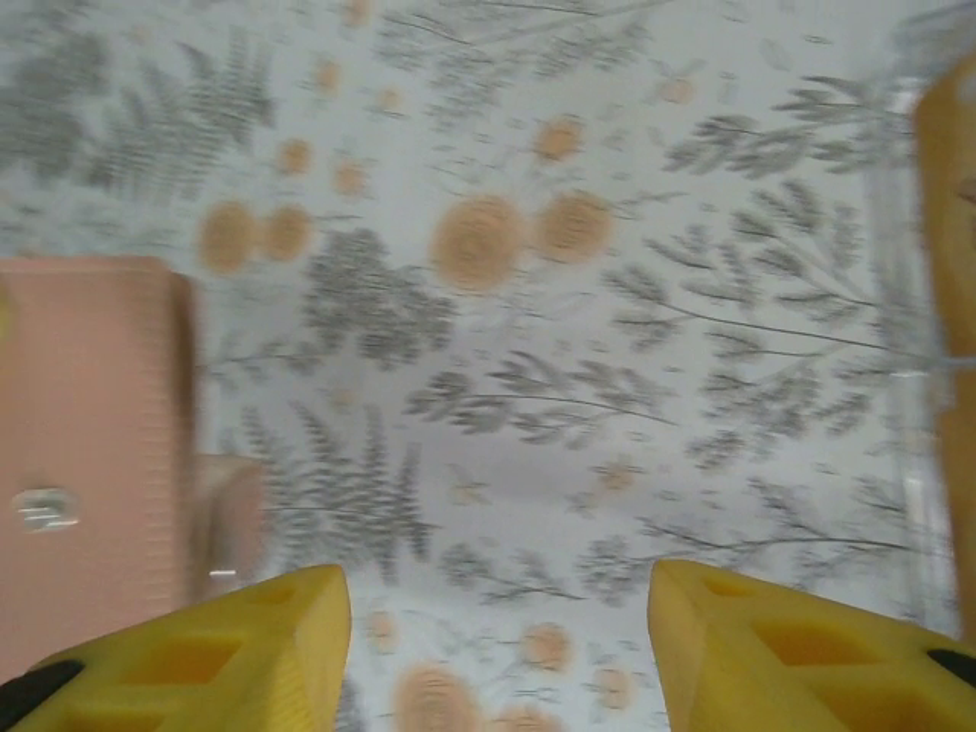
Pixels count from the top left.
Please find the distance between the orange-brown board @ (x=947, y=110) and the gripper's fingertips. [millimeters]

The orange-brown board @ (x=947, y=110) is 191 mm away.

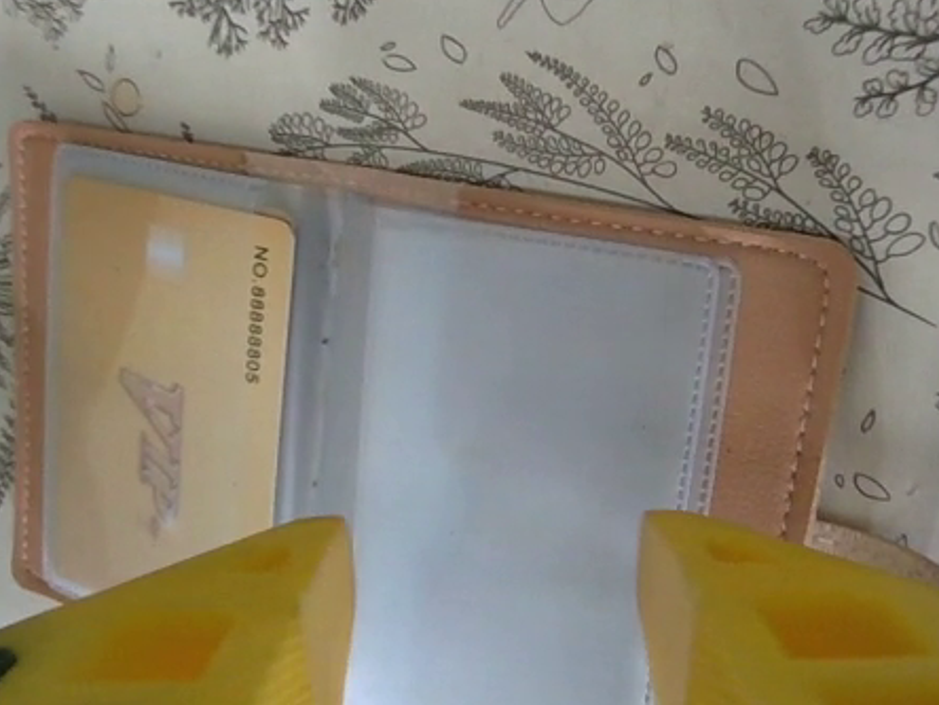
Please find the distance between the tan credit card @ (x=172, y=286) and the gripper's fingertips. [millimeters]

The tan credit card @ (x=172, y=286) is 97 mm away.

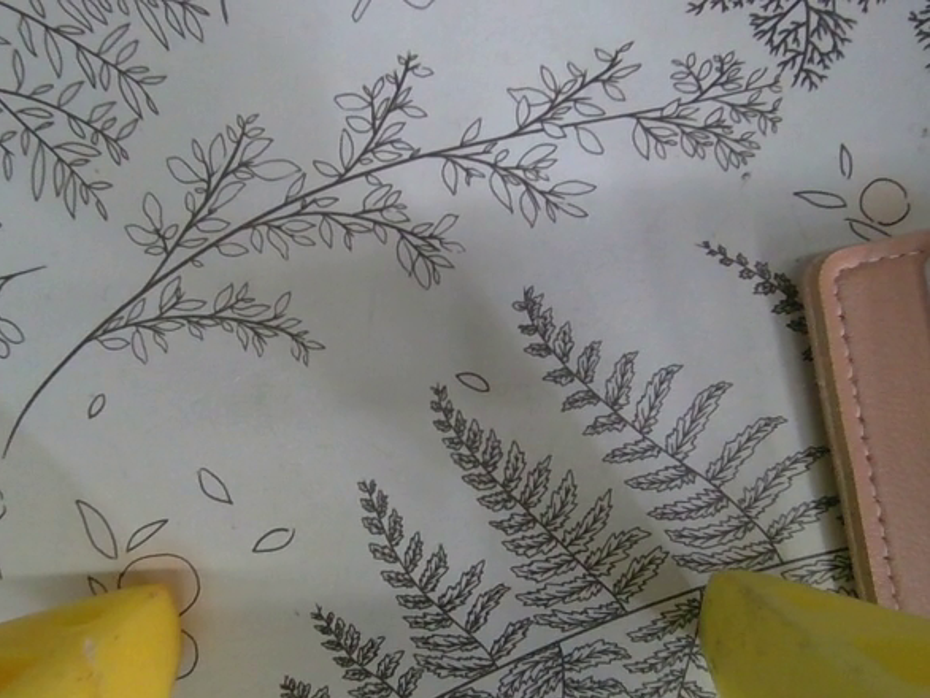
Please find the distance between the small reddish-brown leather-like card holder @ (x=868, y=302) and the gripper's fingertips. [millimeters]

The small reddish-brown leather-like card holder @ (x=868, y=302) is 78 mm away.

